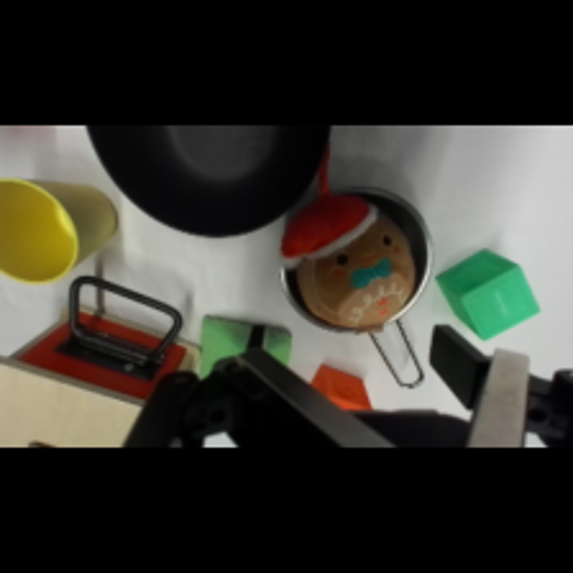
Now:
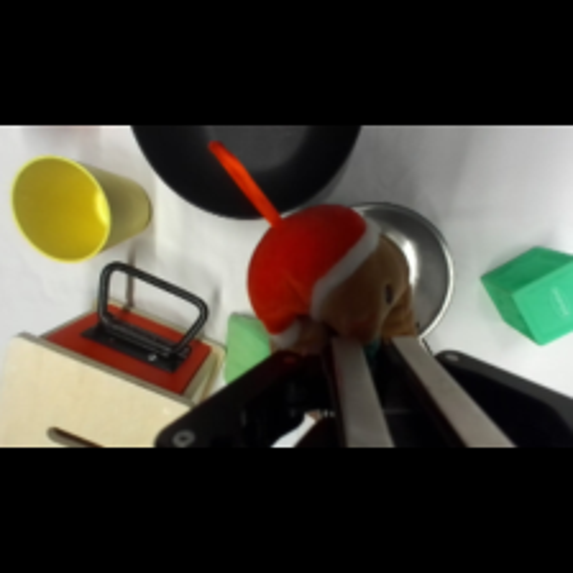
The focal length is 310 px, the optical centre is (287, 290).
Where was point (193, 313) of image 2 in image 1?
[167, 321]
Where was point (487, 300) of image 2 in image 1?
[441, 298]
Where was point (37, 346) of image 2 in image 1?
[10, 368]
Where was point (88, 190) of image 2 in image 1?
[46, 199]
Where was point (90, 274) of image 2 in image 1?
[56, 283]
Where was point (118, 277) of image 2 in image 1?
[88, 289]
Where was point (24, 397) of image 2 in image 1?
[1, 416]
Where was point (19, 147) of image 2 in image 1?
out of view
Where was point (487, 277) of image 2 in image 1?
[441, 277]
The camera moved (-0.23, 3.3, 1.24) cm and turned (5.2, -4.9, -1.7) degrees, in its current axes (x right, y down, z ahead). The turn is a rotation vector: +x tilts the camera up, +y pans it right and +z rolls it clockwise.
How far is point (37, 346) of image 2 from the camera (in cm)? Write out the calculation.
Match in image 1: (10, 368)
Lens distortion: small
Corrected for the turn = (10, 368) rotated by (-5.2, 4.9, 1.7) degrees = (46, 385)
Shift in y = 385 − 346 = 39 px
Pixels from centre = 385 − 290 = 95 px
Depth = (focal length × move down − pixels from centre × move ahead) / shift = (310 × 3.3 − 95 × 1.24) / 39 = (1023 − 117.8) / 39 = 905.2 / 39 = 23.2 cm
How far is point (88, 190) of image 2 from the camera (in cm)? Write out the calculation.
Match in image 1: (46, 199)
Lens distortion: small
Corrected for the turn = (46, 199) rotated by (-5.2, 4.9, 1.7) degrees = (93, 227)
Shift in y = 227 − 190 = 37 px
Pixels from centre = 227 − 290 = -63 px
Depth = (focal length × move down − pixels from centre × move ahead) / shift = (310 × 3.3 − (-63) × 1.24) / 37 = (1023 − (-78.12)) / 37 = 1101.12 / 37 = 29.8 cm
